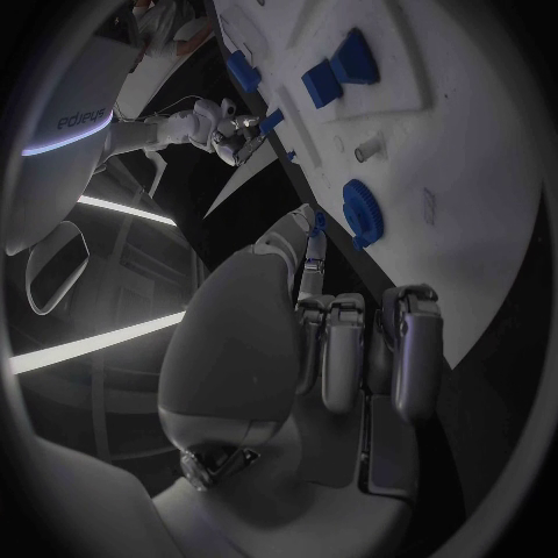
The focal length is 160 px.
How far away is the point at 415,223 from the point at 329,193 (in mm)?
186

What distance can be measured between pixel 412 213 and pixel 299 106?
16.5 cm

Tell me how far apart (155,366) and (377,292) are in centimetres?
220.5

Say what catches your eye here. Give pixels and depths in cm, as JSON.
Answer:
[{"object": "gear", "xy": [363, 213], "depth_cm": 13.9}]

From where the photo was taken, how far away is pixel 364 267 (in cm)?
27.8

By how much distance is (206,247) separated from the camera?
1.420 metres

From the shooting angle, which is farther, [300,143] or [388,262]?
[300,143]

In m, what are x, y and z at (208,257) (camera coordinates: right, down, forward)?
(-0.704, -0.188, 1.454)

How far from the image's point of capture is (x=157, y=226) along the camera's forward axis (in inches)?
84.04

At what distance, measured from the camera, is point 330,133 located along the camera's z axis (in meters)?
0.129

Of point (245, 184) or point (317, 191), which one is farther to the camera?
point (245, 184)

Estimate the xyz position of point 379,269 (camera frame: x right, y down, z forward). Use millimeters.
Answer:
(144, -14, 200)

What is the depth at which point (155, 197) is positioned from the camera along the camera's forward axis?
1.099 metres

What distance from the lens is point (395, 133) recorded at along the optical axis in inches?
2.39

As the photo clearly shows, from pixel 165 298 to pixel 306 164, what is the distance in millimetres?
2588

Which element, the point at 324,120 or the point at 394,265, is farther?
the point at 394,265

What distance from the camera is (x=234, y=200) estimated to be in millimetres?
1264

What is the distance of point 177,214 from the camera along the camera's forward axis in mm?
1233
